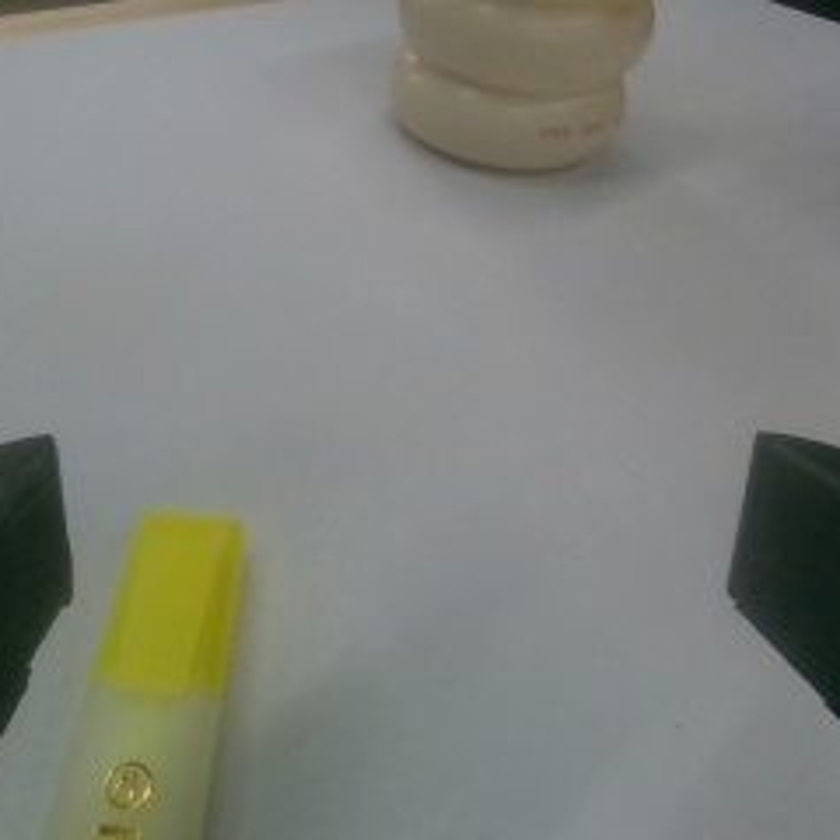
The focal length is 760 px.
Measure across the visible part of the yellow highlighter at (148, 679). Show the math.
True size ≈ 2.3 cm
Endpoints: (93, 671), (221, 690)
Size in the image = √((221 - 93)² + (690 - 671)²) = 129 px
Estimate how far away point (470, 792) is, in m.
0.139
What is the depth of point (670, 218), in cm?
30.1
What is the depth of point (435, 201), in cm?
29.5
